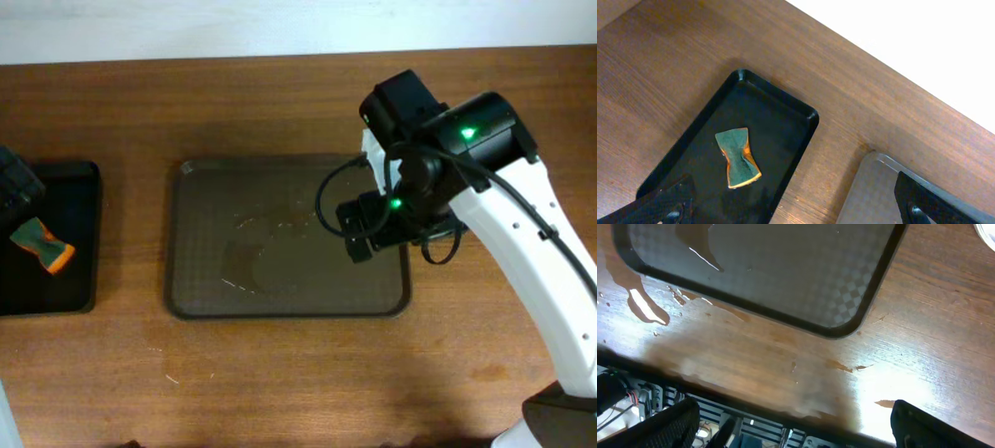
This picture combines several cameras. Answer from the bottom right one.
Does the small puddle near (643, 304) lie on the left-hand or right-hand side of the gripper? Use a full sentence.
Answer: Aligning the TCP with the small puddle near (643, 304) requires a shift to the left.
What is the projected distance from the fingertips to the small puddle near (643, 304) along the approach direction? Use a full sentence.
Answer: To be level with the small puddle near (643, 304), the gripper must still advance 11.4 inches.
